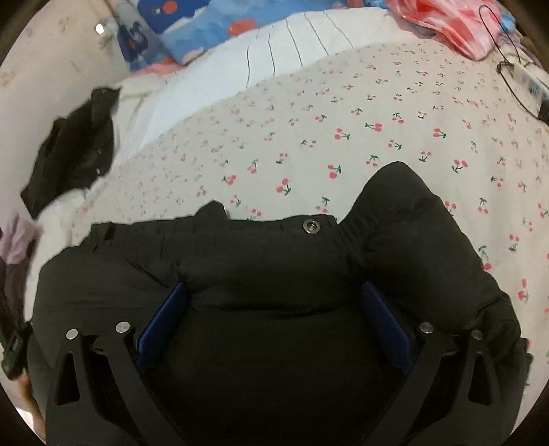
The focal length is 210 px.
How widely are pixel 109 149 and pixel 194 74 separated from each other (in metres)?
0.318

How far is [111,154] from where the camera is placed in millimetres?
438

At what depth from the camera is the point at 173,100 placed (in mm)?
368

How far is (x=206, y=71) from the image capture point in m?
0.368

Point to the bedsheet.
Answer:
(377, 113)

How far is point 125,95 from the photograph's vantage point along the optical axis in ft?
1.566

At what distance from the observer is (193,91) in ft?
1.142

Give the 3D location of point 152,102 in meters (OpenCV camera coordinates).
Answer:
(-0.322, -0.322, 0.425)

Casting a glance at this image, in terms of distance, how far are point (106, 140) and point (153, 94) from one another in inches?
7.62

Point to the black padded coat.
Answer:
(275, 292)

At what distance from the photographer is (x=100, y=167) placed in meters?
0.423

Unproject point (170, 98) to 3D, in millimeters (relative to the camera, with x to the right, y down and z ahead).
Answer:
(-239, -288, 382)

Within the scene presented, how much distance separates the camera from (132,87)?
488mm

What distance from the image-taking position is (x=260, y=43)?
1.033 feet
